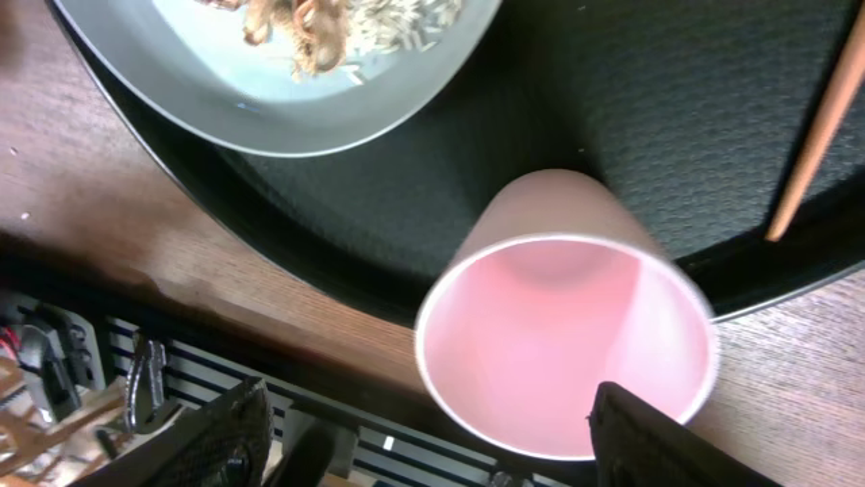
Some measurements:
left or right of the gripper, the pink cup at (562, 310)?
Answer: Right.
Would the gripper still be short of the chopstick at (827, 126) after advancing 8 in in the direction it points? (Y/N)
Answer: N.
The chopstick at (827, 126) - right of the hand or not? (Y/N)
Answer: Y.
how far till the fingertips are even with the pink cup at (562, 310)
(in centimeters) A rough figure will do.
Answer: 8 cm.
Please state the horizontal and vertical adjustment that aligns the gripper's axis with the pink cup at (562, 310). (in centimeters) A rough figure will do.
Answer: 5 cm right, 3 cm down.
